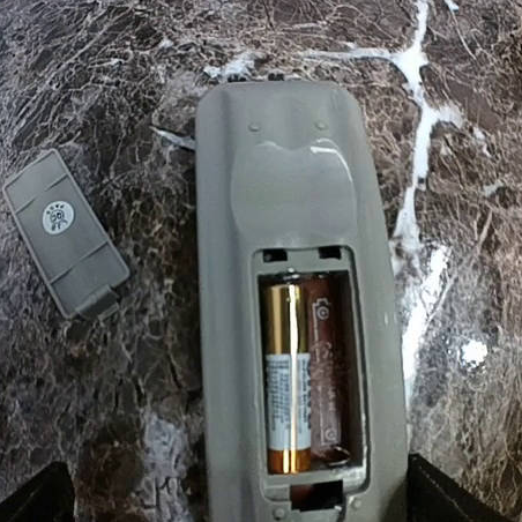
In its own frame, the gripper should go toward the small grey cover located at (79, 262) by 0.046 m to the left and 0.046 m up.
To line the gripper up with the battery located at (284, 303) in its own frame, it must move 0.046 m up.
The remaining forward travel before the fingers are even with the battery located at (284, 303) is 0.014 m.
To line up with the battery located at (284, 303), the gripper must shift right.
The z-distance from the camera to the small grey cover is 0.111 m.
